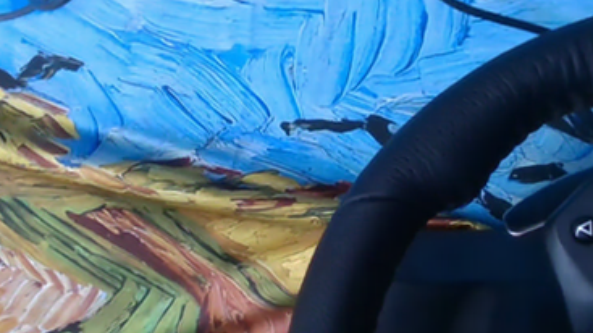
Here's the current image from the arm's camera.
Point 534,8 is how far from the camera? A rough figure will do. The camera is 32 centimeters from point 534,8.
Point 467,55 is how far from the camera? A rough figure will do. The camera is 34 centimeters from point 467,55.
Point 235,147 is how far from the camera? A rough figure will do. The camera is 40 centimeters from point 235,147.
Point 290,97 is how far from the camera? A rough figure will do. The camera is 38 centimeters from point 290,97.
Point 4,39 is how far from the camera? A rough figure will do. The camera is 41 centimeters from point 4,39.
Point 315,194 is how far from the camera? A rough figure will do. The camera is 40 centimeters from point 315,194.
